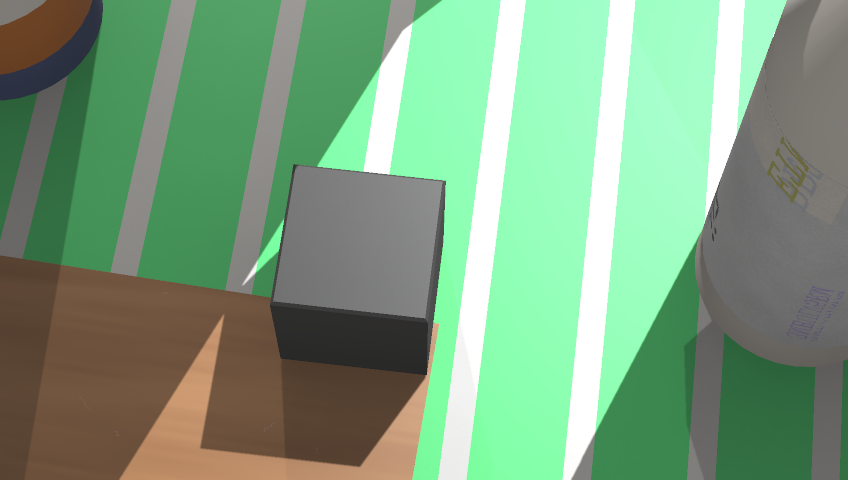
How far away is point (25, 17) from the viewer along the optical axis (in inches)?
18.82

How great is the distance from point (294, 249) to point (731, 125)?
5.73 inches

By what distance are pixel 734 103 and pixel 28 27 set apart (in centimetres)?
20.9

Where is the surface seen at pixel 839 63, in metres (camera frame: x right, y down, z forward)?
(0.088, -0.037, 0.359)

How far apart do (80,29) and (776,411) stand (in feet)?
0.756

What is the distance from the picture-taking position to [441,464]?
0.465 metres

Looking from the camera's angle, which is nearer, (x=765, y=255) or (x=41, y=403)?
(x=765, y=255)

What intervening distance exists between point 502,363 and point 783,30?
0.466 ft

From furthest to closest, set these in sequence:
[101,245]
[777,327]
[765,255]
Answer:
[101,245] > [777,327] > [765,255]

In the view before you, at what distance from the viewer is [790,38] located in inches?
14.66

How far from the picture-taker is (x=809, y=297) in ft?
1.427

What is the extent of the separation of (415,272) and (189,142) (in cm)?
9.9

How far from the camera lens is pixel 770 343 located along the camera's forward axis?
18.44 inches

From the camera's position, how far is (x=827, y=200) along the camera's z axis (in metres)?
0.390

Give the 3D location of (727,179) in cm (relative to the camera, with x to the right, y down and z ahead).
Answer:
(7.8, -1.6, 43.9)

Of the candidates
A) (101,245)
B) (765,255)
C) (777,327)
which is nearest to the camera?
(765,255)

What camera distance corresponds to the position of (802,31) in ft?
1.209

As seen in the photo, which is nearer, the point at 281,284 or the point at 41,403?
the point at 281,284

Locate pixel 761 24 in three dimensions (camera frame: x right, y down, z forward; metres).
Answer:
(0.104, -0.066, 0.524)

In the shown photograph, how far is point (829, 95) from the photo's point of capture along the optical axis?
14.32 inches

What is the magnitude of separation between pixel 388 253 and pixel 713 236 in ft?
0.291

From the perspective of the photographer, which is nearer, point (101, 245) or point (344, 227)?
point (344, 227)

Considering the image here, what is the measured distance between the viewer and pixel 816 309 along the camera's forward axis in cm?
44.0
